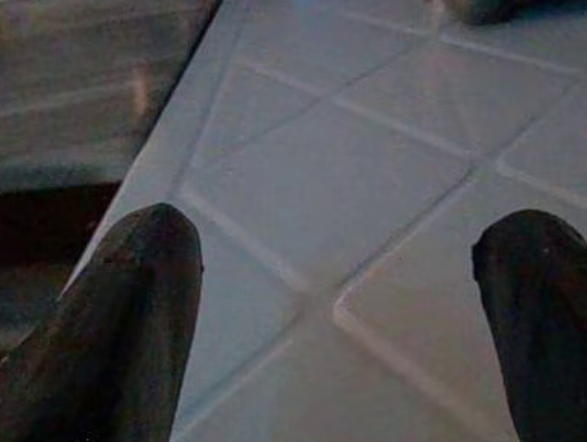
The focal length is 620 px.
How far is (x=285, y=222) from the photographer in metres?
0.234

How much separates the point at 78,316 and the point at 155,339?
0.037 ft

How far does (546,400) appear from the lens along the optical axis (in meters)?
0.081

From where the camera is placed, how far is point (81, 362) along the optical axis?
0.206 feet

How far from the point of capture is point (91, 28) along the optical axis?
0.485m

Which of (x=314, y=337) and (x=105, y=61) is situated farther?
(x=105, y=61)

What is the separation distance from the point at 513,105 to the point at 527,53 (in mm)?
68

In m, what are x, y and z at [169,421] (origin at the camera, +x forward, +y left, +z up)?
(0.088, 0.018, -0.028)

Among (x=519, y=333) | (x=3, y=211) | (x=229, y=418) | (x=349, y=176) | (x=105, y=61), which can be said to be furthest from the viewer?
(x=105, y=61)

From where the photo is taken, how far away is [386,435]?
153 mm

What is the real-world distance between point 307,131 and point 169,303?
0.219m

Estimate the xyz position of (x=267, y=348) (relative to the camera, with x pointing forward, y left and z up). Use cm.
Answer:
(18.2, 0.8, -3.7)

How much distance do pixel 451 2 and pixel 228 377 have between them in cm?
30.3

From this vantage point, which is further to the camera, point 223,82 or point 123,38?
point 123,38

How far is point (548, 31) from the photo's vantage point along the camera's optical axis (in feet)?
1.191

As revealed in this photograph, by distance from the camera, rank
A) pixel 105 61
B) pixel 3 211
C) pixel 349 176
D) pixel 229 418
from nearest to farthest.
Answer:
1. pixel 229 418
2. pixel 349 176
3. pixel 3 211
4. pixel 105 61

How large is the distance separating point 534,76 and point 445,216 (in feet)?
0.438

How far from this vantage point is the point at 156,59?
406mm

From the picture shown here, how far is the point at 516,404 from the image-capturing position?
9.3 centimetres

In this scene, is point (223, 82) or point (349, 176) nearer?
point (349, 176)

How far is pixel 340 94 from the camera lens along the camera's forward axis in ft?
1.070

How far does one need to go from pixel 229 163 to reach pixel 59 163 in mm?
94

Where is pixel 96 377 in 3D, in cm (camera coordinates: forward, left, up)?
(6.2, 2.0, -1.6)
